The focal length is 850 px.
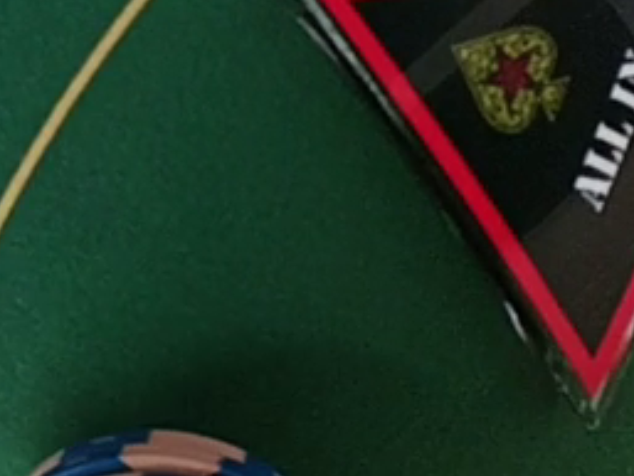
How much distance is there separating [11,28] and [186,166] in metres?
0.028

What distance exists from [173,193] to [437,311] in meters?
0.037

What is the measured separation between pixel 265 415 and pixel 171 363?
1.4cm

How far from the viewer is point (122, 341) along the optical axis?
107 mm

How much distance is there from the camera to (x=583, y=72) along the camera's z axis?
9.5 cm

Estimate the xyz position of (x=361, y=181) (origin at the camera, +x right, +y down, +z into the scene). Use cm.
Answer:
(0.5, -0.7, 10.5)

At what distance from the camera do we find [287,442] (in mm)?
110

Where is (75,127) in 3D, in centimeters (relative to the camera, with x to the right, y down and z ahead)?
(-3.0, -1.4, 10.2)

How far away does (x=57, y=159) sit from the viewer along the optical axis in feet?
0.336

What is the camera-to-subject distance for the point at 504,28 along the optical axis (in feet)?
0.307

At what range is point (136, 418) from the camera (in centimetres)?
10.9

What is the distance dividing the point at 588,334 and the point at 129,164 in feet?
0.197

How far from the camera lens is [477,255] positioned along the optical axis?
100 millimetres

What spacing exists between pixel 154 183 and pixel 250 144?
0.013 metres

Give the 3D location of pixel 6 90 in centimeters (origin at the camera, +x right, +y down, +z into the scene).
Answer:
(-3.9, -1.8, 10.0)

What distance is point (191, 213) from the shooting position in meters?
0.105

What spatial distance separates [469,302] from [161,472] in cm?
4.5

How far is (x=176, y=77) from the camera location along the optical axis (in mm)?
102
